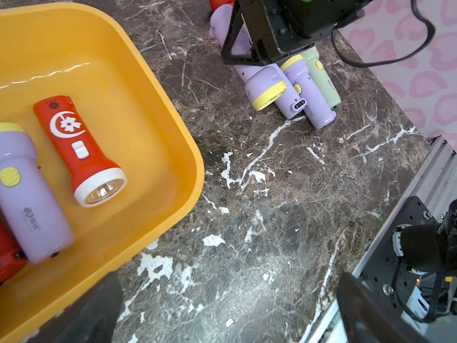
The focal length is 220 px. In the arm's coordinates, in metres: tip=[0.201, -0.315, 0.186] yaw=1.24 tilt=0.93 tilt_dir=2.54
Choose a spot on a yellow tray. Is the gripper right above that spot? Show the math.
Yellow tray: pixel (158, 104)
Going straight down, the gripper lands at: (175, 269)
Gap right in the image ≈ -0.041 m
Gap up in the image ≈ 0.152 m
Image right, in the arm's axes = (cos(yaw), sin(yaw)) = (cos(1.24), sin(1.24)) = (0.325, 0.946)
Image up, in the arm's axes = (-sin(yaw), cos(yaw)) = (-0.946, 0.325)
Move = gap right * image right + gap up * image up = -0.041 * (0.325, 0.946) + 0.152 * (-0.946, 0.325) = (-0.157, 0.011) m
Goal = tip + move = (0.201, -0.315) + (-0.157, 0.011) = (0.044, -0.304) m
Distance to move = sqrt((-0.157)^2 + 0.011^2) = 0.157 m
Lined up (within 0.02 m)? 0.157 >= 0.02, so no
